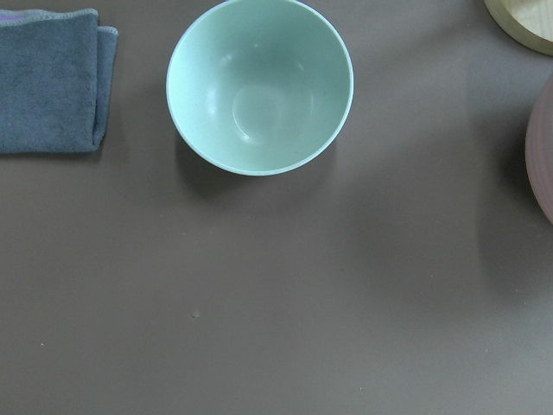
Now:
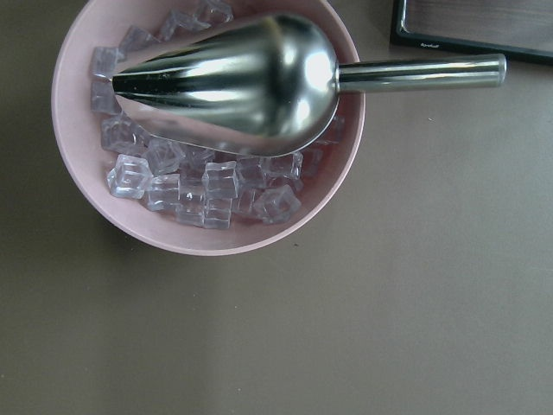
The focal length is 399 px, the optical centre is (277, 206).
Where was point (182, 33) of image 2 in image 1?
out of view
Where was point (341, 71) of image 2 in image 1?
out of view
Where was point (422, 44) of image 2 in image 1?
out of view
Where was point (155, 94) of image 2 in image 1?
out of view
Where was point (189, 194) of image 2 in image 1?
out of view
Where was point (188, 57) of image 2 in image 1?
out of view
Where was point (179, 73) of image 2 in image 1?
out of view
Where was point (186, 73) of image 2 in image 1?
out of view
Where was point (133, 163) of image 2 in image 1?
out of view
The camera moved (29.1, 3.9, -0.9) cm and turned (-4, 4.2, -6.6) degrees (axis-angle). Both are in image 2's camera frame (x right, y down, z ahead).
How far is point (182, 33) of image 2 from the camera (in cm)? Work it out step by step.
Match in image 1: out of view, so can't triangulate
Estimated depth ≈ 29.0 cm
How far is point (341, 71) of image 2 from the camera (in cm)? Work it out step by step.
Match in image 1: out of view, so can't triangulate
Estimated depth ≈ 24.3 cm
